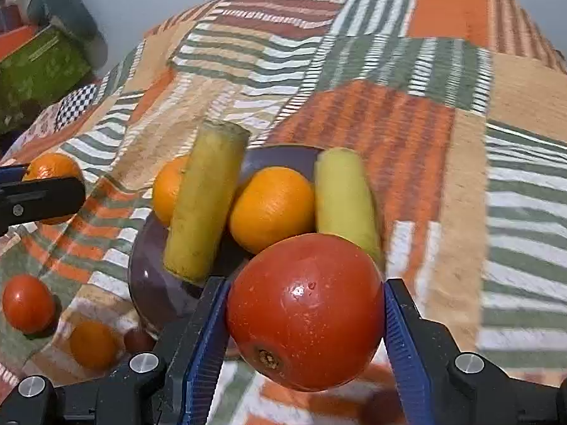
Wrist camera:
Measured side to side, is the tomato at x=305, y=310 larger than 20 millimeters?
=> yes
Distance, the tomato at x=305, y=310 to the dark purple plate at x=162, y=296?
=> 206 millimeters
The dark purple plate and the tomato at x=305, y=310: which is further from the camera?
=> the dark purple plate
